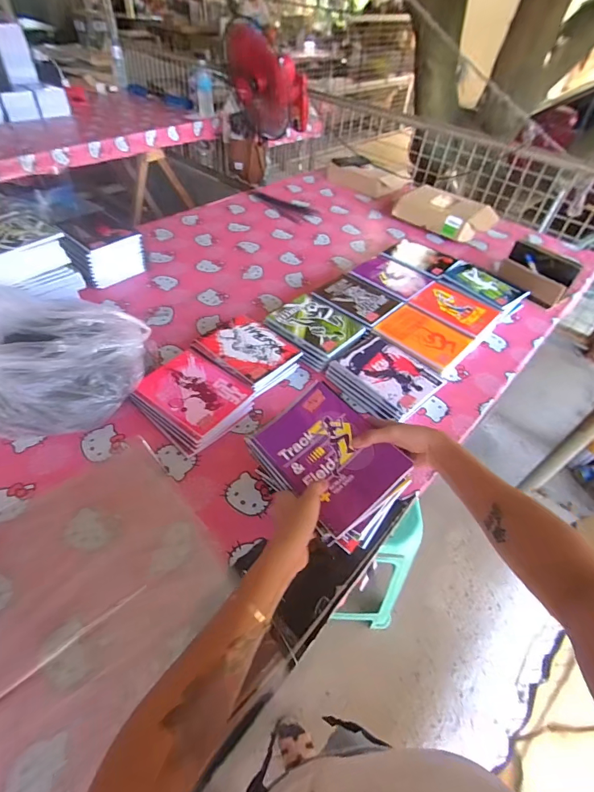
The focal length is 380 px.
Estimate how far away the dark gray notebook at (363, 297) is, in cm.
100.7
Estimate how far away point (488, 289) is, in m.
1.088
